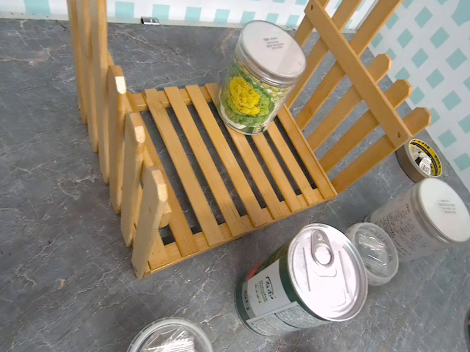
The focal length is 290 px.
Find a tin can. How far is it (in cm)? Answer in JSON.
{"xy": [305, 289], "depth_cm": 22.0}
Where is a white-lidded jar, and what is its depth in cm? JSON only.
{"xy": [426, 219], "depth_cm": 34.5}
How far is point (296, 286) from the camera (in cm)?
21.7
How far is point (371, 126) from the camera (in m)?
0.348
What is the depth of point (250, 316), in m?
0.292
